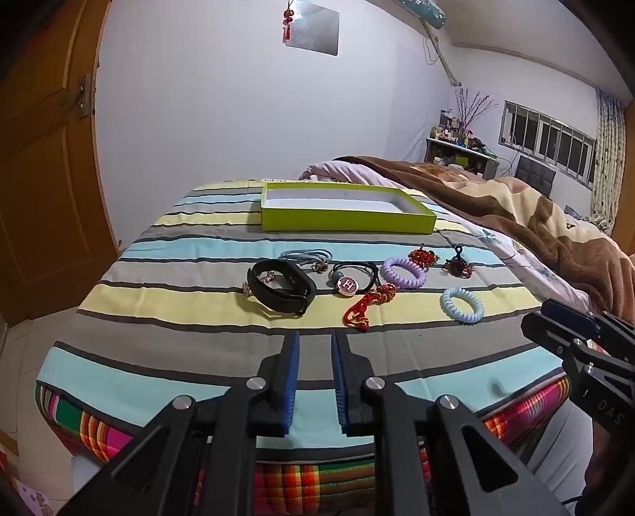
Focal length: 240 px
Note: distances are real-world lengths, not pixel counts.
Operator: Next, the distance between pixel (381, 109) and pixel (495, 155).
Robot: 1289 mm
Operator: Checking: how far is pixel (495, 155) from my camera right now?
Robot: 1735 mm
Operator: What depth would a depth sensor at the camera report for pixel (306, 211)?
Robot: 324 mm
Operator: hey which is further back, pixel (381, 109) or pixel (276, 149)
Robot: Pixel (381, 109)
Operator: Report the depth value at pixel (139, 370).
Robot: 139 mm
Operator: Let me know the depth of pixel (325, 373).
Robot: 160 mm
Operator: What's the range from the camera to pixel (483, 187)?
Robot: 745 mm
